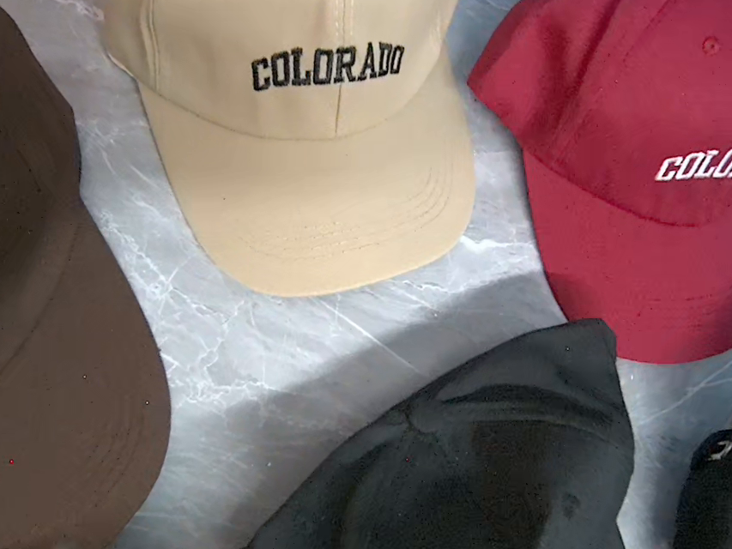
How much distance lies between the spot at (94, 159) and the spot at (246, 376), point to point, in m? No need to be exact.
0.13 meters
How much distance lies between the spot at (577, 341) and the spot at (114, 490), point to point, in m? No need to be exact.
0.23 meters
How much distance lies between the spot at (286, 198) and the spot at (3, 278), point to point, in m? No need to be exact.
0.13 meters
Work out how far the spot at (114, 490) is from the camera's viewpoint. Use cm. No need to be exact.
25 centimeters
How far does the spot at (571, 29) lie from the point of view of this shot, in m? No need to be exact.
0.30 meters
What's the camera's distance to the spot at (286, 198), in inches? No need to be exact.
12 inches
